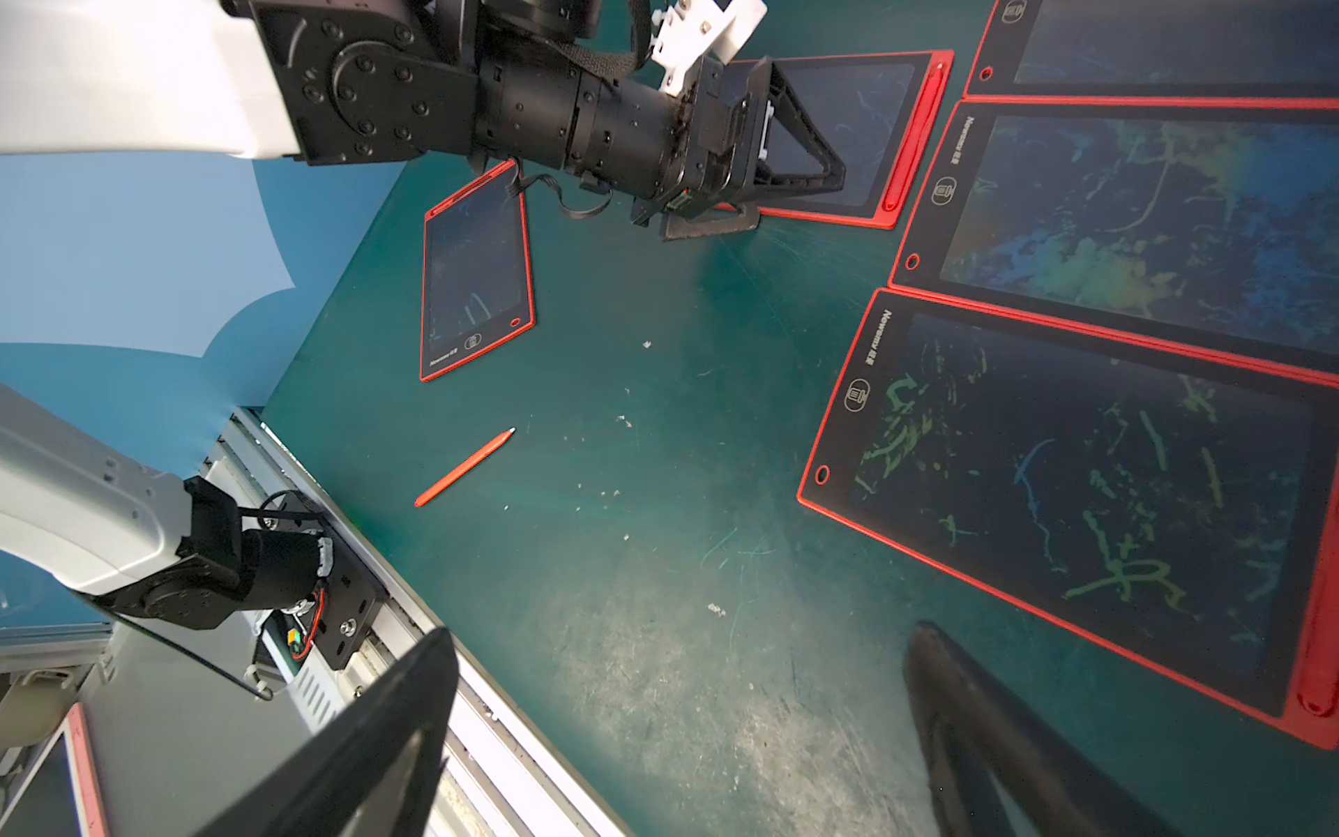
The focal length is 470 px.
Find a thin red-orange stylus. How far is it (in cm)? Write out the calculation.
Pixel: (485, 451)
Edges: (415, 505), (515, 428)
Span in pixels = sqrt((515 - 415)^2 + (505 - 428)^2) = 126 px
True span ≈ 12.0 cm
Depth = focal length * true span / span in pixels = 470 * 12.0 / 126 = 44.8 cm
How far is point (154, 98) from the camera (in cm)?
18.9
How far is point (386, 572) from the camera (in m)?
0.426
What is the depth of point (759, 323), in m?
0.352
